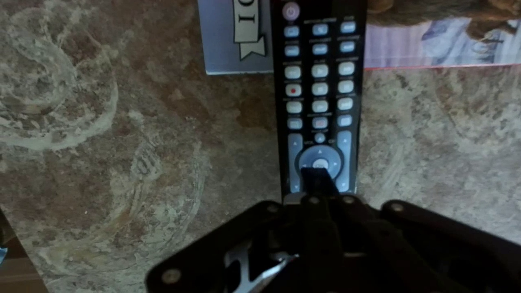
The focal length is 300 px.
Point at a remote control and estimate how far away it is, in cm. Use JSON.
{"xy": [317, 27], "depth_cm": 14.3}
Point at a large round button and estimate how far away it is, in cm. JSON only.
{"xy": [320, 153], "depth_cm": 16.7}
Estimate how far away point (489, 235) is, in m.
0.10
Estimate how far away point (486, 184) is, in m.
0.21
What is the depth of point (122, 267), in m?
0.25
